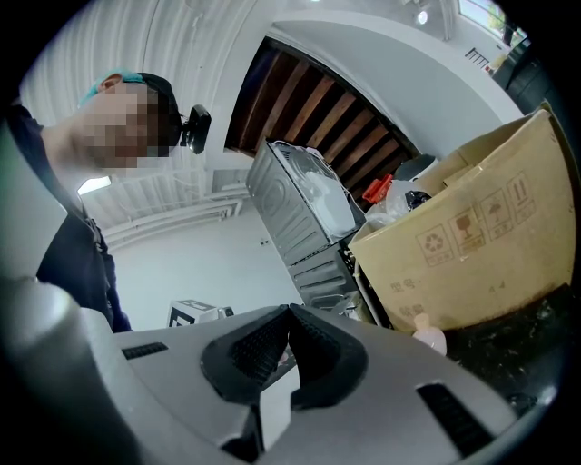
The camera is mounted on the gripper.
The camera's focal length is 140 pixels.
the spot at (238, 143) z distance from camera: 145.7 centimetres
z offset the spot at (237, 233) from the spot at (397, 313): 221.8 centimetres
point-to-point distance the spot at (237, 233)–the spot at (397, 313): 255.9 centimetres
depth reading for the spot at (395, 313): 26.1 centimetres
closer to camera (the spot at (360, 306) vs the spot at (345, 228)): the spot at (360, 306)
